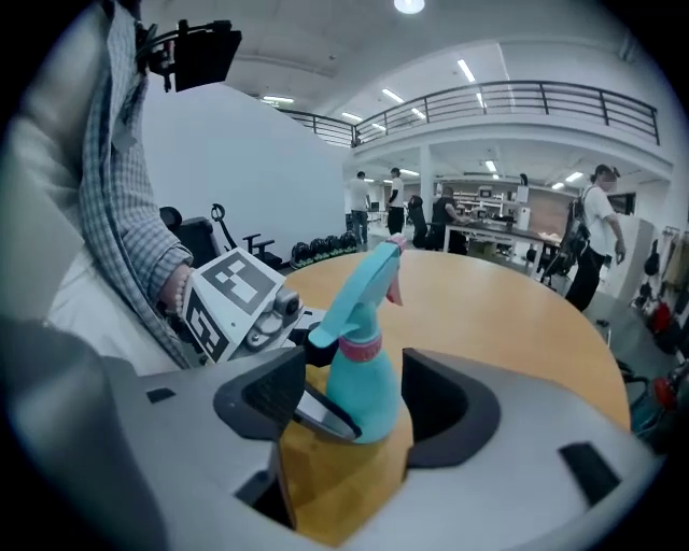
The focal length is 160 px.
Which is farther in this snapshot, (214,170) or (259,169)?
(259,169)

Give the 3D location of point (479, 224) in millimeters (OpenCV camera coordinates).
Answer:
(1747, -628, 1760)

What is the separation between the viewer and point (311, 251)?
9.317 ft

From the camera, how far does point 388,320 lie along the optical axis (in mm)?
335

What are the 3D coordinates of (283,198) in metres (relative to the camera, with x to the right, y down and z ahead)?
(-1.040, -1.192, 2.413)

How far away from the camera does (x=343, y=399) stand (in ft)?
0.351

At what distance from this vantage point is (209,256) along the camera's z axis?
4.831 ft

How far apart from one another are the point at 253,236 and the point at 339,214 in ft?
6.223

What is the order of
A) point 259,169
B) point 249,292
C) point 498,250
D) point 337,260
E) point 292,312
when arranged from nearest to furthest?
point 249,292 < point 292,312 < point 337,260 < point 259,169 < point 498,250

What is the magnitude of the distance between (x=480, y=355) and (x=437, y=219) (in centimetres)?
251.4

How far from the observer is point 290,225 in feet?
8.579

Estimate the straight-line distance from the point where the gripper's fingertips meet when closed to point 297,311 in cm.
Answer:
7.8

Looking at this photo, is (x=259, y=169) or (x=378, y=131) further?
(x=378, y=131)

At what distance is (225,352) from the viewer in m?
0.094

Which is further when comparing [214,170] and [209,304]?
[214,170]

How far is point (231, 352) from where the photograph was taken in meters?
0.094

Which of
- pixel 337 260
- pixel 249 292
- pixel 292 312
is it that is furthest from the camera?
pixel 337 260

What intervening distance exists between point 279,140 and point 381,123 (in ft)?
10.622

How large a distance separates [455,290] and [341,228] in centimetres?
320.8

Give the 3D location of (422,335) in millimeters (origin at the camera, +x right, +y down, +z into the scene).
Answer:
(143, 122, 283)

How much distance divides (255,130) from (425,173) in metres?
3.453

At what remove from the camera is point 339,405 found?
108 mm

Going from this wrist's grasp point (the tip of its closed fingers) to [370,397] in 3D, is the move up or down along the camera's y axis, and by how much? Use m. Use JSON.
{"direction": "down", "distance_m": 0.042}

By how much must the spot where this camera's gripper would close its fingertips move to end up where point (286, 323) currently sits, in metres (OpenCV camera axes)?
(-0.054, -0.001, 0.048)

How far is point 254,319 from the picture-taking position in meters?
0.114

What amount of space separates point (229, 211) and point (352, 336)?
8.384ft

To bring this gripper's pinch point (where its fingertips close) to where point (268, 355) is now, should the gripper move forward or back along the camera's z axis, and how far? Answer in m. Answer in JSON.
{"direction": "back", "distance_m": 0.035}
